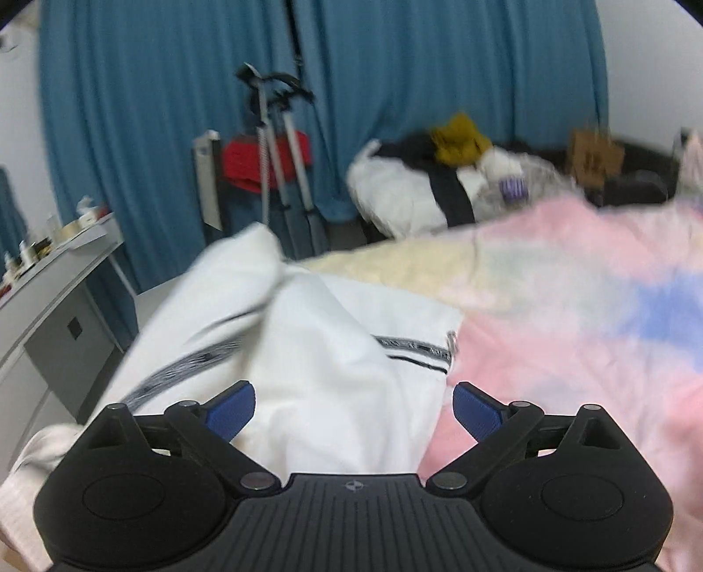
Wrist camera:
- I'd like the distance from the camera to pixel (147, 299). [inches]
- 47.6 in
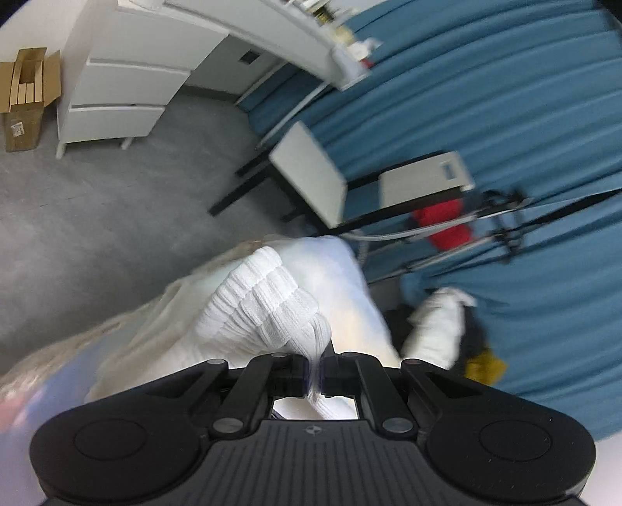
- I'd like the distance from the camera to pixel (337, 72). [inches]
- 43.8 in
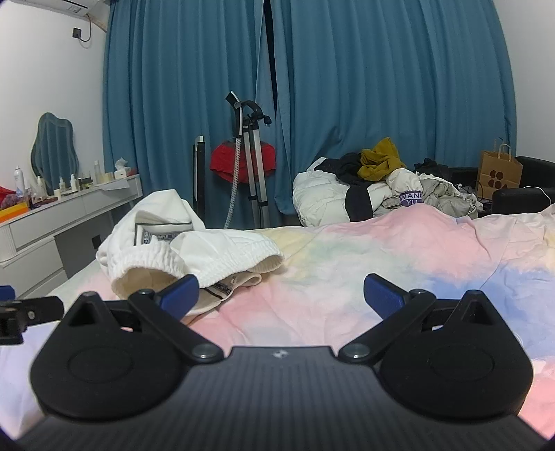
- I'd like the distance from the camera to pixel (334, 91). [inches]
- 56.5 in
